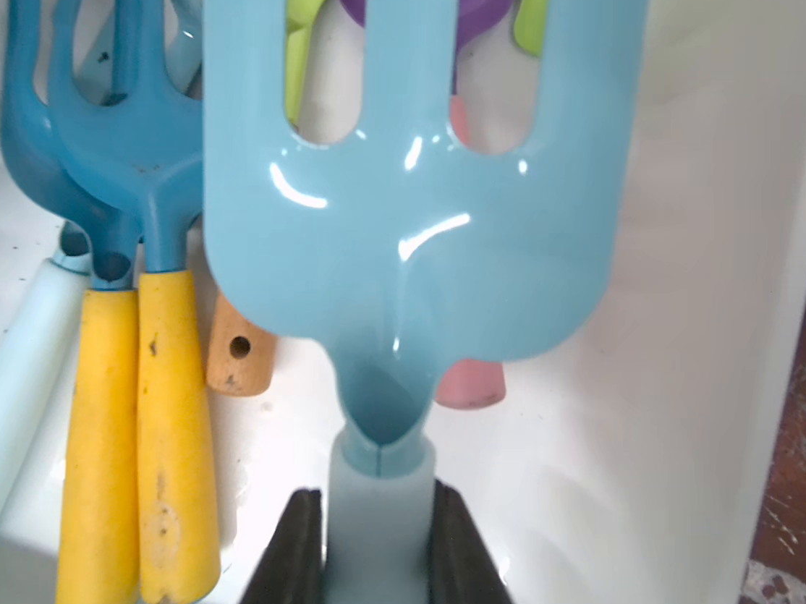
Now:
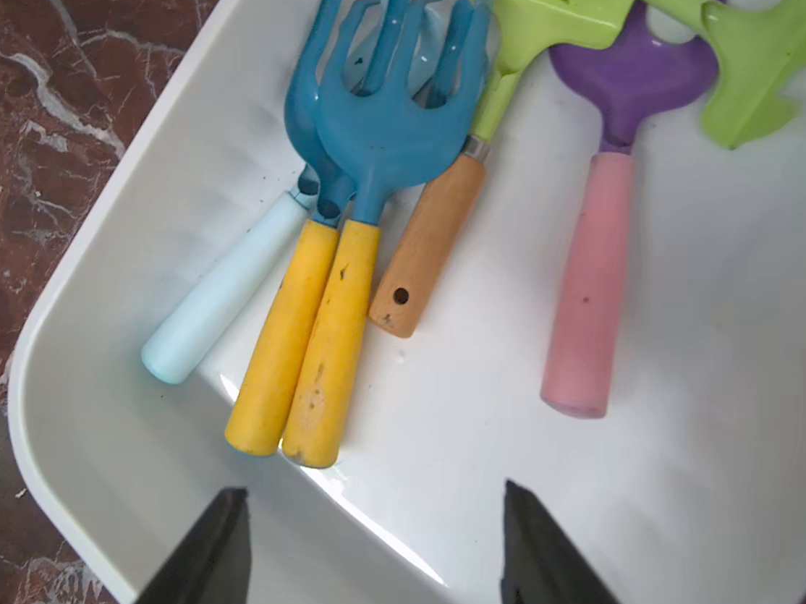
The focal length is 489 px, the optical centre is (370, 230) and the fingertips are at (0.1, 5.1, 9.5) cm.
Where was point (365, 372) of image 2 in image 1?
[227, 450]
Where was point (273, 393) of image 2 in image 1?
[106, 537]
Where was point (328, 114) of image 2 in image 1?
[71, 141]
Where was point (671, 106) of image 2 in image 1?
[483, 27]
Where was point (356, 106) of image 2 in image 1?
[107, 120]
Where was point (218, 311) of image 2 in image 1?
out of view
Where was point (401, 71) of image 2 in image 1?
[156, 58]
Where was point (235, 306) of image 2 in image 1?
[21, 437]
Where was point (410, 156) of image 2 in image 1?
[202, 166]
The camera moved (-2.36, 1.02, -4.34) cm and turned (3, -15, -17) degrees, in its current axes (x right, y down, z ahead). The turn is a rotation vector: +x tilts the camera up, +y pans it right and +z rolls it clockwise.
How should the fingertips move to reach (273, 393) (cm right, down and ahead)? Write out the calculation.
In image 1: (106, 537)
Lens distortion: small
With the camera's turn undone = (106, 537) rotated by (-3, 15, 17) degrees = (176, 469)
Shift in x = 176 - 273 = -97 px
Pixels from centre = 176 - 370 = -194 px
Depth = (focal length * move right - pixels from centre * move ahead) / shift = (489 * (-2.36) - (-194) * (-4.34)) / (-97) = (-1154.04 - 841.96) / (-97) = -1996 / (-97) = 20.6 cm
Right of the camera ~ -4.1 cm
Down from the camera ~ 6.4 cm
Offset = (right, down, depth) - fingertips = (-4.1, 6.4, 20.6) - (0.1, 5.1, 9.5) = (-4.2, 1.3, 11.1) cm
Would the fingertips close on that exact spot? no
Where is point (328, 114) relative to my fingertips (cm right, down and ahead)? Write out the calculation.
In image 1: (71, 141)
Lens distortion: small
With the camera's turn undone = (71, 141) rotated by (-3, 15, 17) degrees = (256, 119)
Shift in x = 256 - 328 = -72 px
Pixels from centre = 256 - 370 = -114 px
Depth = (focal length * move right - pixels from centre * move ahead) / shift = (489 * (-2.36) - (-114) * (-4.34)) / (-72) = (-1154.04 - 494.76) / (-72) = -1648.8 / (-72) = 22.9 cm
Right of the camera ~ -2.0 cm
Down from the camera ~ -5.0 cm
Offset = (right, down, depth) - fingertips = (-2.0, -5.0, 22.9) - (0.1, 5.1, 9.5) = (-2.1, -10.1, 13.4) cm
Would the fingertips close on that exact spot? no
